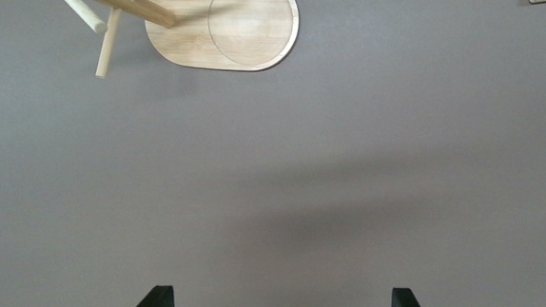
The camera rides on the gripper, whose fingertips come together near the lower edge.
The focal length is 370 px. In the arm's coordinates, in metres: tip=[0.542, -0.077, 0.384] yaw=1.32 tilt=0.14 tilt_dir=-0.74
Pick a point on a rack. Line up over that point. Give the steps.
Rack: pixel (224, 17)
Going straight down, the gripper lands at: (317, 142)
Offset right in the image: about -0.125 m
Offset up in the image: about 0.179 m
Image right, in the arm's axes = (cos(yaw), sin(yaw)) = (cos(1.32), sin(1.32)) = (0.248, 0.969)
Image up, in the arm's axes = (-sin(yaw), cos(yaw)) = (-0.969, 0.248)
Move = offset right * image right + offset up * image up = -0.125 * (0.248, 0.969) + 0.179 * (-0.969, 0.248) = (-0.204, -0.077) m
New position = tip + move = (0.542, -0.077) + (-0.204, -0.077) = (0.338, -0.154) m
Length of the move = sqrt((-0.204)^2 + (-0.077)^2) = 0.218 m
Already lined up (within 0.02 m)? 0.218 >= 0.02, so no
